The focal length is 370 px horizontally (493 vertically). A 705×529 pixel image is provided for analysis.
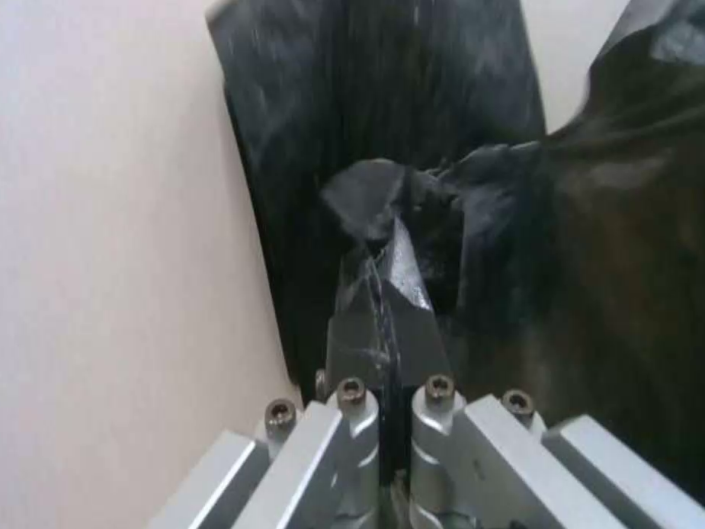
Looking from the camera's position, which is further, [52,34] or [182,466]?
[182,466]

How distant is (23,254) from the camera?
29.8 cm

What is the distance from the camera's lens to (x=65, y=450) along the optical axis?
348 millimetres

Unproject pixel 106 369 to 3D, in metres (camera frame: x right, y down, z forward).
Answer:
(-0.231, 0.074, 0.342)

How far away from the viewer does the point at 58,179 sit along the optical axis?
11.51 inches

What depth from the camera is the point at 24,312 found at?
30.8 centimetres

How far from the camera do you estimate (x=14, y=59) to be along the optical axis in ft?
0.879

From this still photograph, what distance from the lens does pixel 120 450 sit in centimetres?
36.6

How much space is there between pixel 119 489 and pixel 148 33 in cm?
33.3

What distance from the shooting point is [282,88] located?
0.300 meters

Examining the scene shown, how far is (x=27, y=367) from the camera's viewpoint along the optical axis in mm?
319

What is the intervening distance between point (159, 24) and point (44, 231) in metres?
0.158

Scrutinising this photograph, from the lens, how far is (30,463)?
340 mm

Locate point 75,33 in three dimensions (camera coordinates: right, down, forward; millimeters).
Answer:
(-210, -131, 277)

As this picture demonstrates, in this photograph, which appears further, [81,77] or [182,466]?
[182,466]

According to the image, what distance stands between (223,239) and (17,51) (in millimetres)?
179

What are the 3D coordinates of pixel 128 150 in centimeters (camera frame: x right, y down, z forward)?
(-18.6, -7.1, 30.5)

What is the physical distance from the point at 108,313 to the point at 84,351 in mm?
35

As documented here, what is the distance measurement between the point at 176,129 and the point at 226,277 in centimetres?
10.9

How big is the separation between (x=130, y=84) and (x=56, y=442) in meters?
0.260

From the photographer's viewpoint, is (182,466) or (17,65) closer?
(17,65)
